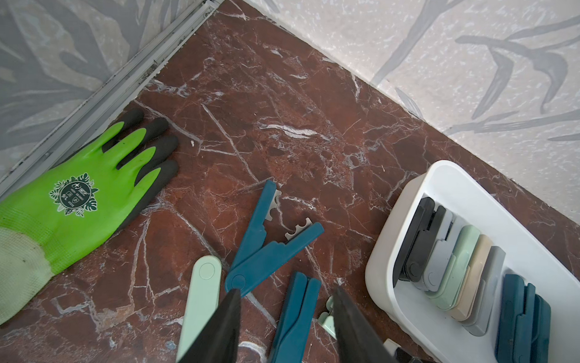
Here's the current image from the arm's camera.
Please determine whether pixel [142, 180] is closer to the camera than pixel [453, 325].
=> yep
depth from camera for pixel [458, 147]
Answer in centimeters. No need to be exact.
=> about 47 cm
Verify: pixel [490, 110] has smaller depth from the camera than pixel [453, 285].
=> nope
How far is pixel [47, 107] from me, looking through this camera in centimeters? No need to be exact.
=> about 27 cm
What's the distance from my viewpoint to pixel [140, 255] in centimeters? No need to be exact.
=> about 24 cm
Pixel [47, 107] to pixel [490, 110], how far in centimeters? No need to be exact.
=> about 73 cm
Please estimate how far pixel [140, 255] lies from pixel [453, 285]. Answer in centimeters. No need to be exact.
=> about 43 cm
